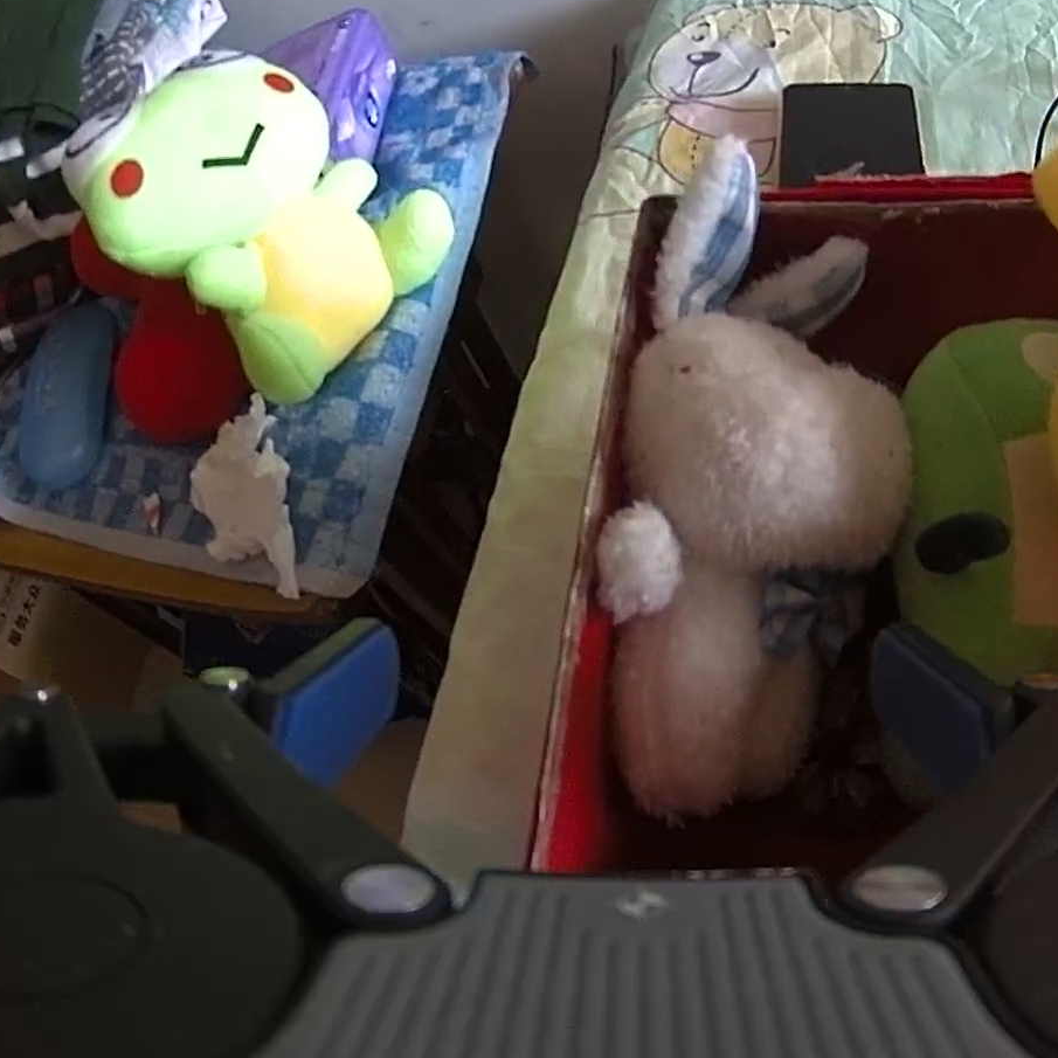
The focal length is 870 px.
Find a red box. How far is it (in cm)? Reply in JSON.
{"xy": [956, 249], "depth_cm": 23.1}
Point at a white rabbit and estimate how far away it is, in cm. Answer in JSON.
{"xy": [761, 455], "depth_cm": 17.7}
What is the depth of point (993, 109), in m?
0.428
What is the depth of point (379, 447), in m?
0.397
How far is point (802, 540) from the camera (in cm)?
18.1
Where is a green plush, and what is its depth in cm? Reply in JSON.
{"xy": [995, 545], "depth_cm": 16.0}
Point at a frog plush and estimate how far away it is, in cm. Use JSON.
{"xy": [215, 186], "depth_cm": 34.8}
